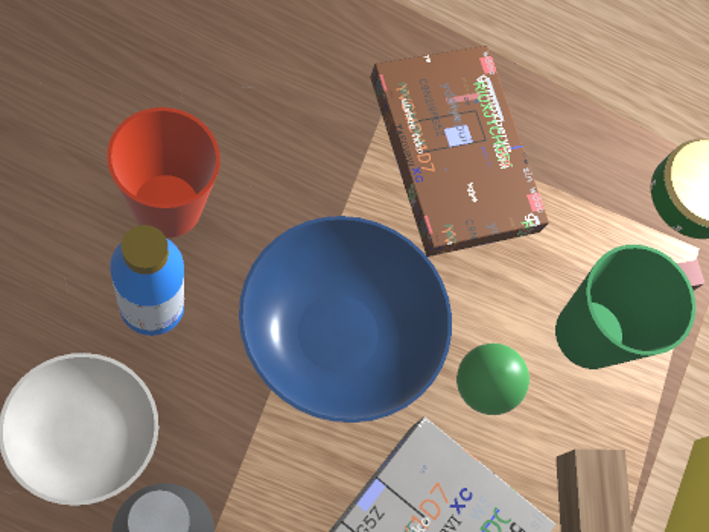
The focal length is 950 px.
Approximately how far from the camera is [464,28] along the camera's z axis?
66.27 inches

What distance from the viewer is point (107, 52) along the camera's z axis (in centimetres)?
81.0

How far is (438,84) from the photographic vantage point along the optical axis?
82.4cm

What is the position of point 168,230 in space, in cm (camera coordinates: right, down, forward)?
(-14.4, -2.7, 74.0)

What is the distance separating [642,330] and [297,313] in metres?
0.281

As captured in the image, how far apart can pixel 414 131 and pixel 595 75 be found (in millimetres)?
994

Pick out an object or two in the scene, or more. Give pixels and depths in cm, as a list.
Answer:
- bowl (346,319): 75.8 cm
- cup (627,309): 78.3 cm
- block (594,503): 70.3 cm

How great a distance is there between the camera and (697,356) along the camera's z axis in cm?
154.4

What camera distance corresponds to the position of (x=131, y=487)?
69.2 cm

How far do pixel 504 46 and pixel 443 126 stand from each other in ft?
3.059

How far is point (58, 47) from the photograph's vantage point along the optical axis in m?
0.804

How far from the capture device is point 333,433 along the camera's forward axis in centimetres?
72.9

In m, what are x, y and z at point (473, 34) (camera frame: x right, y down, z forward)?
(0.209, -0.403, 1.682)

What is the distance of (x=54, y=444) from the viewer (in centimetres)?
69.0
